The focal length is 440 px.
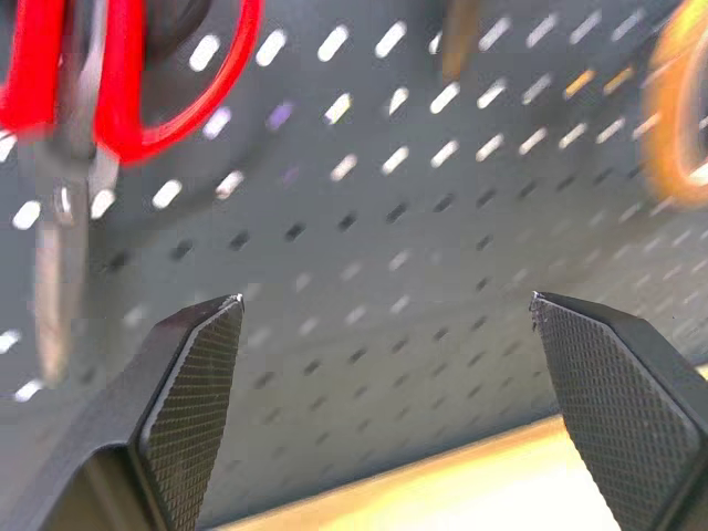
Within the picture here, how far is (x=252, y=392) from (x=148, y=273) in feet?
0.24

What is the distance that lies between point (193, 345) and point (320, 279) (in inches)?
4.25

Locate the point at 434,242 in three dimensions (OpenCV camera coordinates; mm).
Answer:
(34, -11, 189)

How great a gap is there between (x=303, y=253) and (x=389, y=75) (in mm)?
72

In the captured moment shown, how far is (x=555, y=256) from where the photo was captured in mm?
214

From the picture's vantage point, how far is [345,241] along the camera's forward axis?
17.5cm

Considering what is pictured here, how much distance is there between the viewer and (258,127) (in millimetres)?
146

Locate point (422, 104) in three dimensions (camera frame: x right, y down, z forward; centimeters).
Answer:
(2.5, -6.0, 15.9)

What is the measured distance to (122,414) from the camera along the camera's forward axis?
6.1 cm

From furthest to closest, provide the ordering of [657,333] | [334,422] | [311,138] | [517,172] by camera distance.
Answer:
[334,422] > [517,172] > [311,138] > [657,333]

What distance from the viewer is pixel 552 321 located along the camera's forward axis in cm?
9.8

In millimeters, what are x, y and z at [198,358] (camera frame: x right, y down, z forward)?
(-27, 16, 76)

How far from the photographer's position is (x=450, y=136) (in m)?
0.17

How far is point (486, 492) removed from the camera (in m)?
0.24

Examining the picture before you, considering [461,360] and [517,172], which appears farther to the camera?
[461,360]

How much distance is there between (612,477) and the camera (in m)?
0.07

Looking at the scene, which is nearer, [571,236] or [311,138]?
[311,138]

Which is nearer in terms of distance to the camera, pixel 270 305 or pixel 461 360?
pixel 270 305

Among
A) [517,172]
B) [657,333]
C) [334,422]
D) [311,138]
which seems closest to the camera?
[657,333]

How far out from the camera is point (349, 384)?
21.4 cm

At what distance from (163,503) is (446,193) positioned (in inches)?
5.85

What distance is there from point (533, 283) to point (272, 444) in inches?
6.03

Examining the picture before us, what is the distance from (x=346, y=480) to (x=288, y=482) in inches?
1.33
